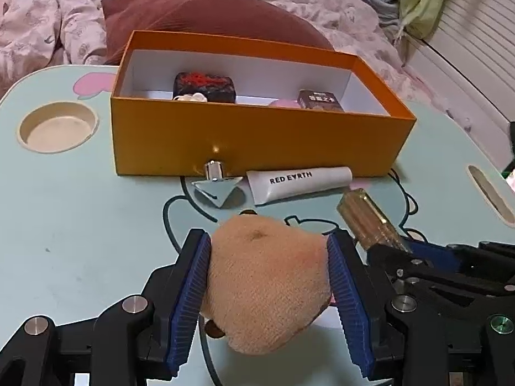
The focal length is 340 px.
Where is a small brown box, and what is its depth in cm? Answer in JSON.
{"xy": [320, 99], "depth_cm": 35.2}
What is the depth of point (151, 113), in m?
0.21
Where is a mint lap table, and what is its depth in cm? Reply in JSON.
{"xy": [19, 225], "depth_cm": 18.1}
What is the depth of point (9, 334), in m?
0.13
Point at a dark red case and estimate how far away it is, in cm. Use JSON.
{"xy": [205, 85], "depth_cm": 30.8}
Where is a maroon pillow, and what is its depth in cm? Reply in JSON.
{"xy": [201, 15], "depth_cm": 38.6}
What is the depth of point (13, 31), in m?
0.47
